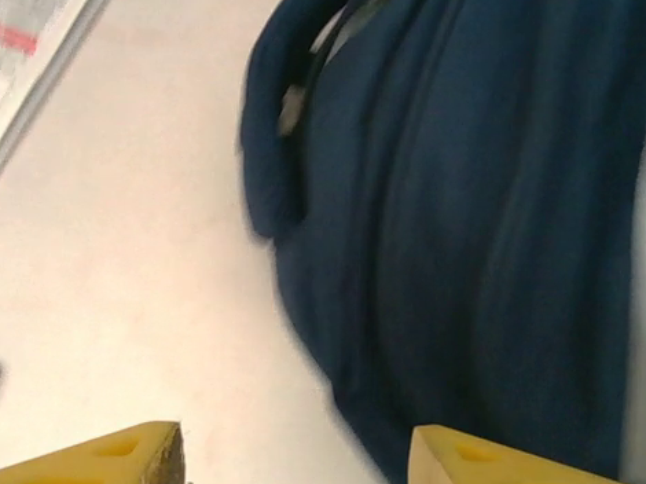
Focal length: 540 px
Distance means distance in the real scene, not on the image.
Input: How far are the spot at pixel column 226, row 359 and the spot at pixel column 32, row 114 from each other?
Output: 17.0 centimetres.
Input: What's the camera's distance to the spot at pixel column 32, row 114?
Output: 28.2 centimetres.
Input: Quick sanity check: the spot at pixel column 226, row 359 more than 10 centimetres out from the camera? Yes or no?
Output: Yes.
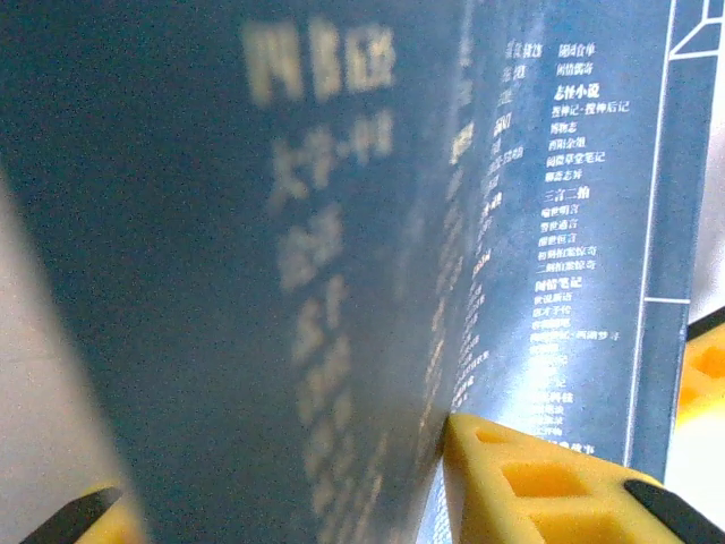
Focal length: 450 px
Input: How far are the spot at pixel column 604, row 474 and the spot at pixel column 536, row 472 from each other?
Output: 1.0 centimetres.
Input: What's the camera's distance to the spot at pixel column 495, row 439?
Output: 7.9 centimetres.
Input: Quick sanity check: the spot at pixel column 654, row 520 more than 3 centimetres out from the camera? Yes or no?
Output: Yes.
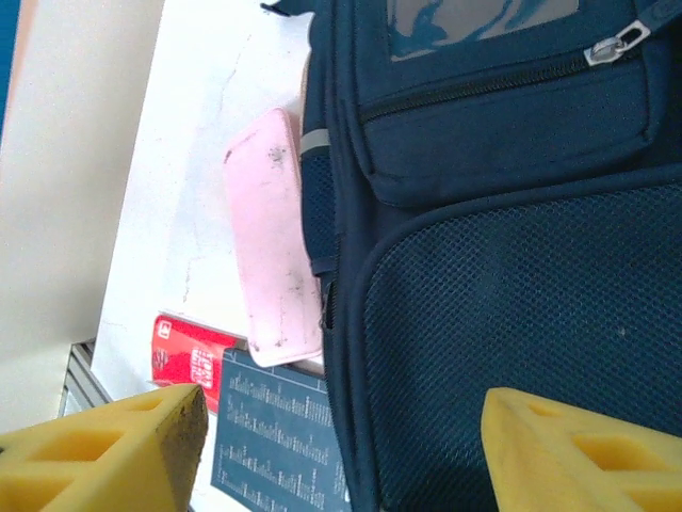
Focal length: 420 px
Input: How far are the bag seen at column 500, row 267 and the red packet seen at column 187, row 353 from each other?
Output: 37.2 centimetres.
Input: What's the camera's distance to the red packet seen at column 187, row 353?
Output: 43.9 centimetres.
Input: Quick sanity check: the spot at pixel column 123, row 467 more than 3 centimetres out from the camera? Yes or no?
Output: Yes.
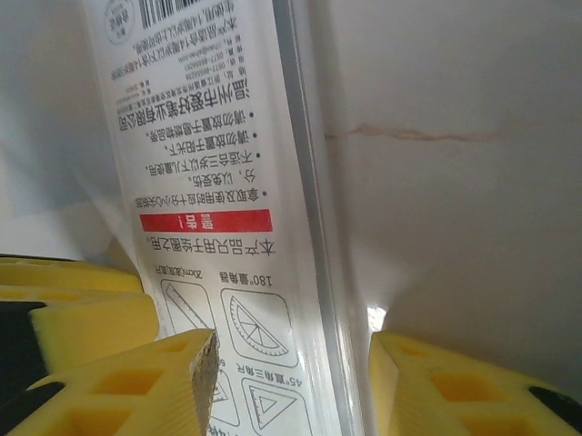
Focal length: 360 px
Input: How far are the spot at pixel column 74, row 357 and the packet seen at column 210, row 182 from each other?
Output: 5.7 centimetres.
Input: What's the camera's distance to the packet seen at column 210, row 182?
Output: 10.2 centimetres.
Input: Quick sanity check: the spot at pixel column 86, row 104 more than 30 centimetres out from the camera? Yes or no?
Output: No.
